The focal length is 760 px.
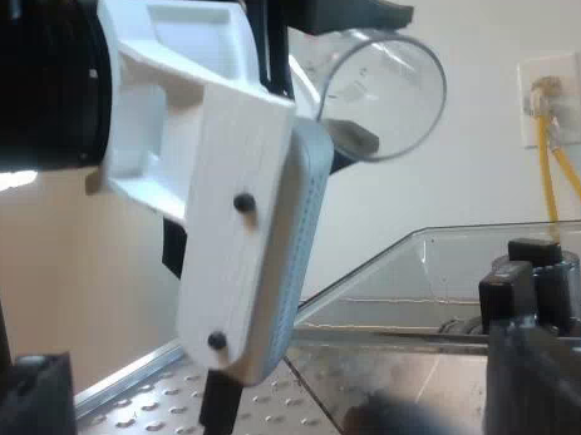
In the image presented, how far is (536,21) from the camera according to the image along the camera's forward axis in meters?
1.025

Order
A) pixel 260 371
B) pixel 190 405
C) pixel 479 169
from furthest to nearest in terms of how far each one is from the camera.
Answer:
pixel 479 169, pixel 190 405, pixel 260 371

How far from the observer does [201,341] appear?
8.94 inches

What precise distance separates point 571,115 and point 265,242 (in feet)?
2.990

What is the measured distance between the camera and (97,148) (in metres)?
0.245

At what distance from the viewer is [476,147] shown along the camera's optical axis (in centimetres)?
108.7

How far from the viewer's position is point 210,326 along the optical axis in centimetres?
22.4

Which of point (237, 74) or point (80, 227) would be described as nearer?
point (237, 74)

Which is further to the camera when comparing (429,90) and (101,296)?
(101,296)

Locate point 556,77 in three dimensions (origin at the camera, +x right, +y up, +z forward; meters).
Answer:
(0.349, 0.185, 1.026)

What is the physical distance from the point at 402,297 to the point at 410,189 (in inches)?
31.84

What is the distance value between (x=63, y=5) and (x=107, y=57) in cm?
2.1

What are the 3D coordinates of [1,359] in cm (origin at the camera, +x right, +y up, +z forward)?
(-42.3, -20.8, 111.8)

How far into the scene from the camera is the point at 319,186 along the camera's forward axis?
20.6 cm

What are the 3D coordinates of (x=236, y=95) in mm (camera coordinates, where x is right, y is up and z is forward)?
(-14, 32, 201)

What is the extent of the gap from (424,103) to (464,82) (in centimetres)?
79.4

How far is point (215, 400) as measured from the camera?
0.237m

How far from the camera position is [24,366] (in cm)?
10.0

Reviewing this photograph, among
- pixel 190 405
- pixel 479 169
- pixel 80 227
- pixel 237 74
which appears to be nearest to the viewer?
pixel 237 74

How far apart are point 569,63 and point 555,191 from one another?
0.553 feet

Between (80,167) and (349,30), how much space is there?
4.41 inches

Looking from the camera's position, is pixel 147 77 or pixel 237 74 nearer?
pixel 147 77

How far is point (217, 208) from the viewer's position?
0.211m
